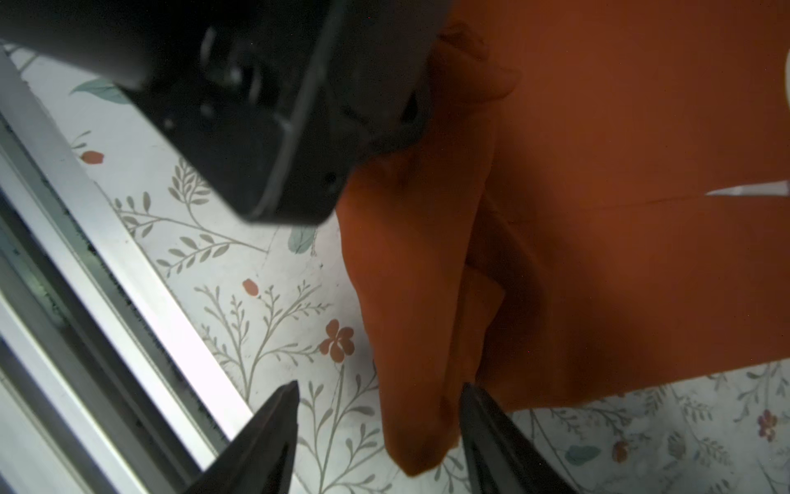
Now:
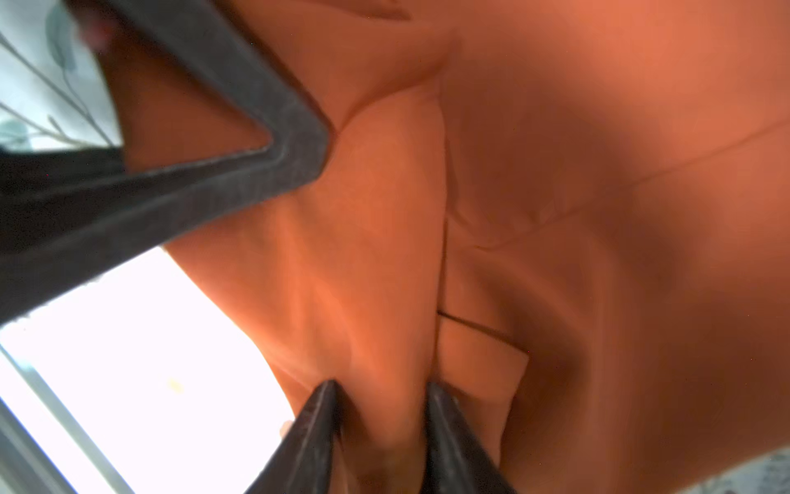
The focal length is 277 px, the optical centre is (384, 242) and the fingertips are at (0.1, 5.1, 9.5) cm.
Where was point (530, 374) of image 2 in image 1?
[506, 302]
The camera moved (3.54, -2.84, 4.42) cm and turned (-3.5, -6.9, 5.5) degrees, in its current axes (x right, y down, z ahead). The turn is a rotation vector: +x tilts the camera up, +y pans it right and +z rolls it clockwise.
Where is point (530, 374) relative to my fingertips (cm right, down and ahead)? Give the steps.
Same point in image 1: (506, 302)
Lens distortion: small
Without the rotation = (506, 302) rotated by (3.5, 6.9, -5.5) degrees = (551, 274)
Parallax in y = 274 - 374 = -100 px
Pixels from centre = 274 - 242 = 32 px
Depth = (focal length · move down - pixels from centre · move ahead) / parallax = (277 · (-2.84) - 32 · 4.42) / (-100) = (-786.68 - 141.44) / (-100) = -928.12 / (-100) = 9.3 cm
Right of the camera ≈ 4.9 cm
Down from the camera ≈ 4.1 cm
From the fingertips = (right, down, depth) - fingertips = (4.9, 4.1, 9.3) - (0.1, 5.1, 9.5) = (4.8, -1.0, -0.2) cm
If I closed now, would that point be between the fingertips? maybe
